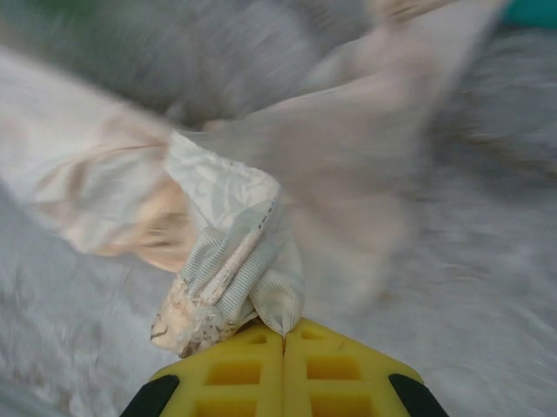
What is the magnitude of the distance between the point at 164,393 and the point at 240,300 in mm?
29

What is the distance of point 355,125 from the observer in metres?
0.274

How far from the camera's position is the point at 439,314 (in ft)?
0.811

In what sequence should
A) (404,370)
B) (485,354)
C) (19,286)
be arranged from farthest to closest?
(19,286), (485,354), (404,370)

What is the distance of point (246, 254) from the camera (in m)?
0.089

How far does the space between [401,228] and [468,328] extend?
8.5 centimetres

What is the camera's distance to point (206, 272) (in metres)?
0.084

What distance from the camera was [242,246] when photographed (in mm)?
89

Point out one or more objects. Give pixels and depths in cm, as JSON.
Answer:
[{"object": "t-shirt", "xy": [235, 261], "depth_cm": 8.7}]

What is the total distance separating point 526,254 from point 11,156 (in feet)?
1.279

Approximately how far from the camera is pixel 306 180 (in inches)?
10.96

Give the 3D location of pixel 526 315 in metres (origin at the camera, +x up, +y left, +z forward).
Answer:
(-0.075, -0.172, 0.235)

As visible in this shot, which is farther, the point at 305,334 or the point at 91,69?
the point at 91,69

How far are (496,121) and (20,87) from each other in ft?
1.182

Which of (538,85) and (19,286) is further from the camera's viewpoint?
(19,286)

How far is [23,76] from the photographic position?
0.843ft

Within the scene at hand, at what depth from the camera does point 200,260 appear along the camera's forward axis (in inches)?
3.41

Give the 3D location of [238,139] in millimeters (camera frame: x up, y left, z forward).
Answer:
(59, 35, 290)
